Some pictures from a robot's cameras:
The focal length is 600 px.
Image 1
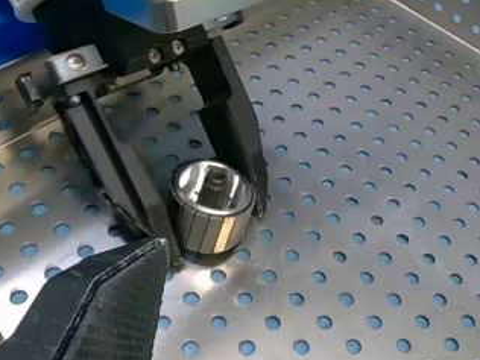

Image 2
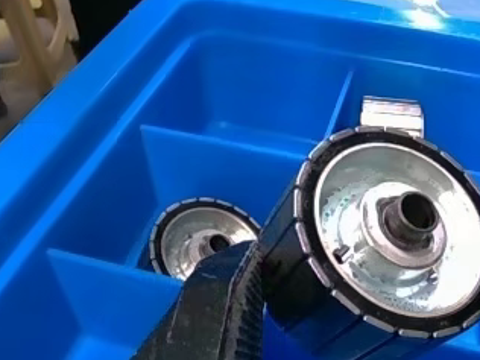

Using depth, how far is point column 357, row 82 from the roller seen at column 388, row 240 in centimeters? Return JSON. {"answer_cm": 11}
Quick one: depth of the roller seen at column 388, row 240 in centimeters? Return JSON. {"answer_cm": 8}
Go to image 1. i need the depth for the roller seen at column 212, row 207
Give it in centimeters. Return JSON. {"answer_cm": 24}
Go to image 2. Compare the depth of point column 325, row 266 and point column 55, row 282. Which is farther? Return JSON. {"answer": "point column 55, row 282"}
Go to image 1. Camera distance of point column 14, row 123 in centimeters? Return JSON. {"answer_cm": 28}
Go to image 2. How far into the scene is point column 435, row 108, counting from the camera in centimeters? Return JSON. {"answer_cm": 18}
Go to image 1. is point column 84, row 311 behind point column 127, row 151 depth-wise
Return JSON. {"answer": false}
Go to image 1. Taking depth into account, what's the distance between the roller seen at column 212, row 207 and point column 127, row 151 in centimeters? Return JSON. {"answer_cm": 4}
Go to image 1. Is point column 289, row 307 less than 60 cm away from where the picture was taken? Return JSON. {"answer": true}
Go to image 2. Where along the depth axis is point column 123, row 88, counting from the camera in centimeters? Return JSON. {"answer_cm": 17}
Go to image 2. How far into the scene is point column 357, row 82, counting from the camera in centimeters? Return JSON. {"answer_cm": 19}
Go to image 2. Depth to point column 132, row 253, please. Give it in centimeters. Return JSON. {"answer_cm": 17}
